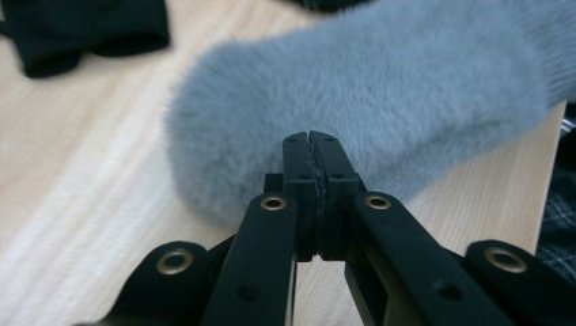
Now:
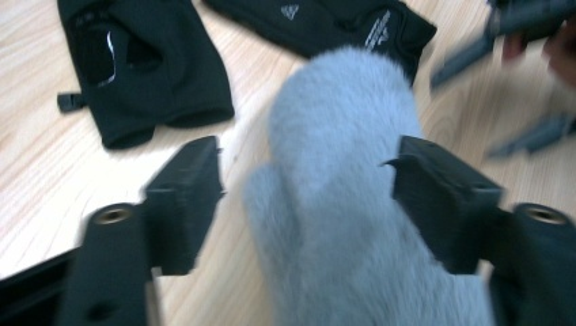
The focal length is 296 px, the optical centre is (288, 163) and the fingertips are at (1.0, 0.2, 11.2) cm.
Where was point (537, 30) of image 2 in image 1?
out of view
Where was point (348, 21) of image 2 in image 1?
out of view
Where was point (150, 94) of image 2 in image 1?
[72, 16]
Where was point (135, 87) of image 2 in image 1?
[54, 6]
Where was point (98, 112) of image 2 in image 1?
[15, 36]
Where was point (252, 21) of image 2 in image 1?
out of view
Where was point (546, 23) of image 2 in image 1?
out of view
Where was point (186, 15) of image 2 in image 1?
out of view
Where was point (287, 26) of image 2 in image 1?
out of view
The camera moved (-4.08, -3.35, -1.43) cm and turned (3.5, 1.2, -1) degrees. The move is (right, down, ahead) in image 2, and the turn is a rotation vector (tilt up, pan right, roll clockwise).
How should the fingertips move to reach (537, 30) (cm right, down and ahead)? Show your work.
In image 1: out of view, so can't triangulate
Depth by eye ≈ 17.5 cm
Right of the camera ≈ 14.9 cm
Down from the camera ≈ -7.9 cm
Offset = (right, down, depth) − fingertips = (14.9, -7.9, 17.5) − (1.0, 0.2, 11.2) = (13.9, -8.1, 6.3) cm
Between the fingers? no
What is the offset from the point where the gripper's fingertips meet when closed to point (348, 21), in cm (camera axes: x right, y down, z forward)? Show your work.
In image 1: out of view, so can't triangulate
Depth by eye ≈ 24.6 cm
Right of the camera = (x − centre x) × depth / focal length = (348 − 288) × 24.6 / 296 = 5.0 cm
Down from the camera = (y − centre y) × depth / focal length = (21 − 163) × 24.6 / 296 = -11.8 cm
Offset = (right, down, depth) − fingertips = (5.0, -11.8, 24.6) − (1.0, 0.2, 11.2) = (4.0, -12.0, 13.4) cm
Between the fingers? no
